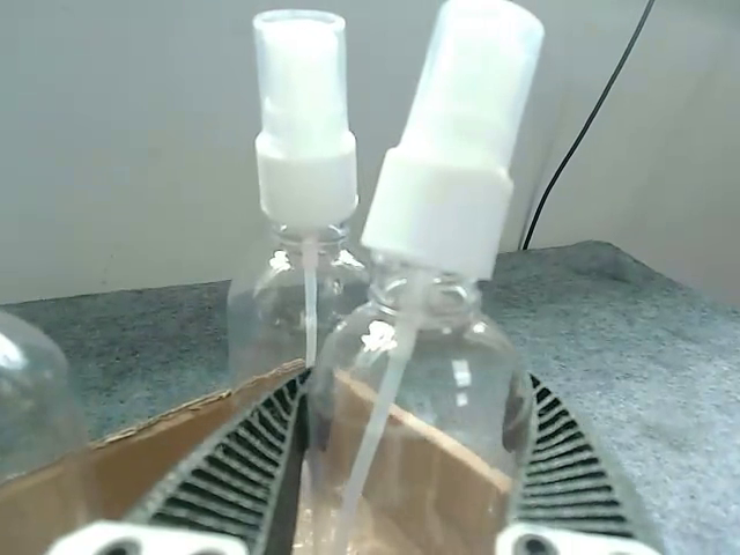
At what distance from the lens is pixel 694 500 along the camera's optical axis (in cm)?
19.4

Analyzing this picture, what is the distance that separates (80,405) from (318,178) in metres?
0.176

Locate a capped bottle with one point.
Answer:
[428, 383]

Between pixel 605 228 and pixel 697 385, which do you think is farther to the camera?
pixel 605 228

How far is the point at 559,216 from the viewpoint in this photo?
44.5 cm

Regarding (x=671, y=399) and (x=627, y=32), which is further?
(x=627, y=32)

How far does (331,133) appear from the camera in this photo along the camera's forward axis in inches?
4.16

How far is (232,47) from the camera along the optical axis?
0.970 ft

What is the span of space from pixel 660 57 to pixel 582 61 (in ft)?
0.259

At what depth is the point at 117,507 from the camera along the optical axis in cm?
14.9

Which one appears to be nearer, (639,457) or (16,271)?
(639,457)

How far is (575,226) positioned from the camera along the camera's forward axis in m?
0.456

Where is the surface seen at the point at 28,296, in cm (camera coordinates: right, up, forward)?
(-20.6, -1.1, 30.3)

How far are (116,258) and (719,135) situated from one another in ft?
1.673

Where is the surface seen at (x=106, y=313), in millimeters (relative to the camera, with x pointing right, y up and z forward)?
(-153, -20, 290)

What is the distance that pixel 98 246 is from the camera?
310mm

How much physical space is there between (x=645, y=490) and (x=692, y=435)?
49mm

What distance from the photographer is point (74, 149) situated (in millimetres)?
286
